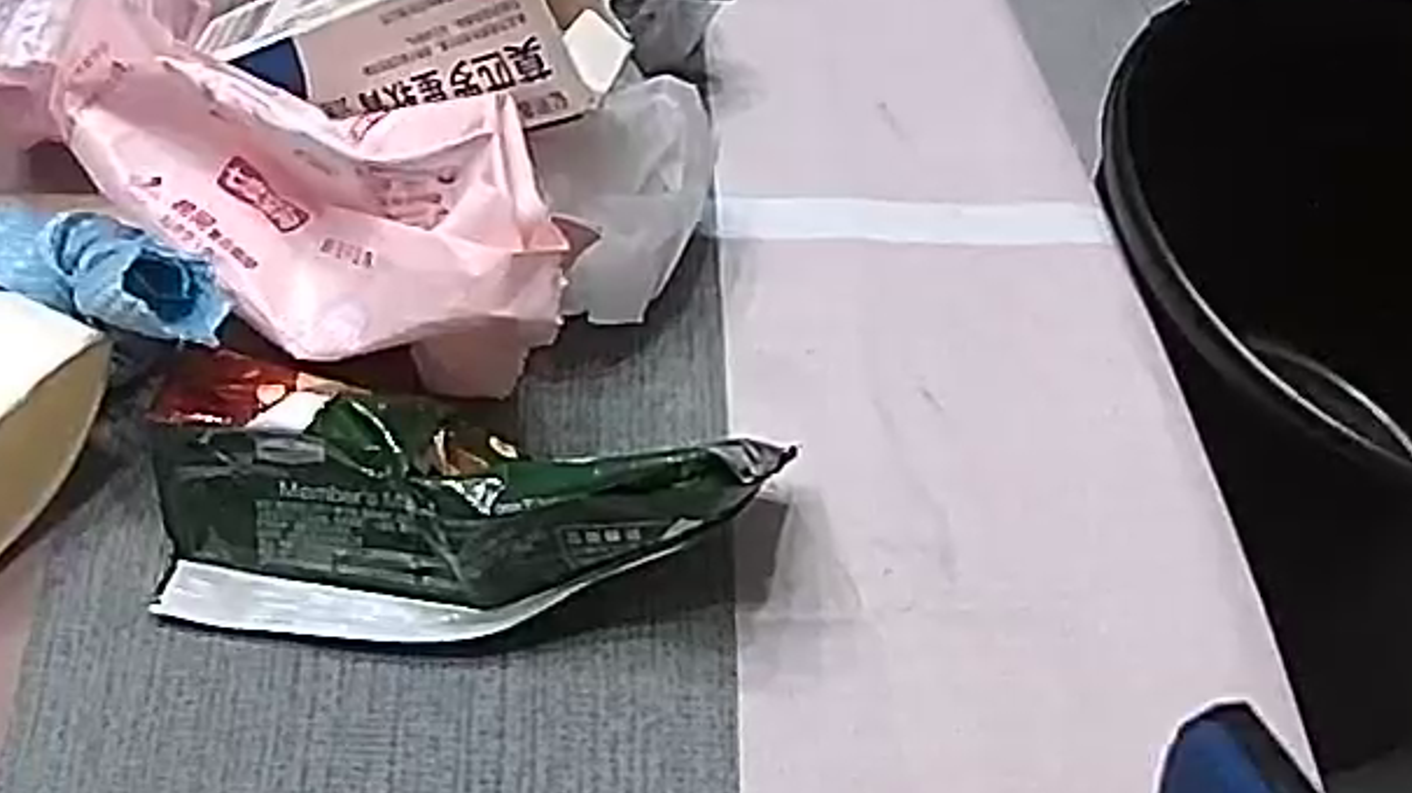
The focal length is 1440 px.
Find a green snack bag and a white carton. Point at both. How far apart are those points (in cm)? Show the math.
Green snack bag: pixel (334, 514), depth ~ 29.8 cm
White carton: pixel (477, 8), depth ~ 30.1 cm
Offset in the image plane ~ 11.1 cm
Depth offset = 30.1 - 29.8 = 0.3 cm
Distance = sqrt(offset in the image plane**2 + depth offset**2) = sqrt(11.1**2 + 0.3**2) = 11.1 cm
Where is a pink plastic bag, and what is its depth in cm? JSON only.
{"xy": [400, 229], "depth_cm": 28.3}
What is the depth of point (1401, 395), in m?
0.48
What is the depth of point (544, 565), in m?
0.29
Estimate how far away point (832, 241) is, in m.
0.38
